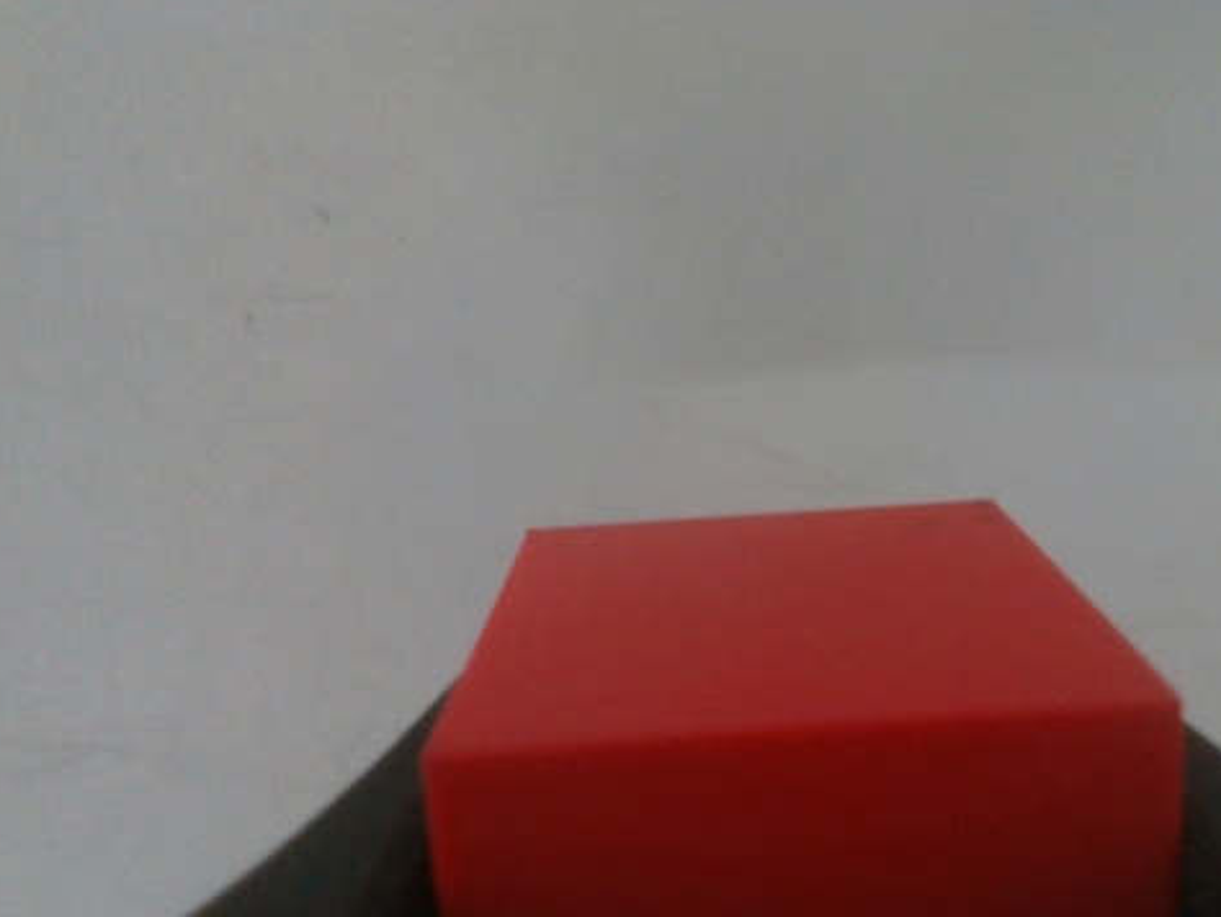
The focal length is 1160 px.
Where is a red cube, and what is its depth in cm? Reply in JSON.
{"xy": [799, 714], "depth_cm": 8.8}
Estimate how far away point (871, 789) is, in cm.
8.6
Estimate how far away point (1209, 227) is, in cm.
19.7
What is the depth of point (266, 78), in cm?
18.0
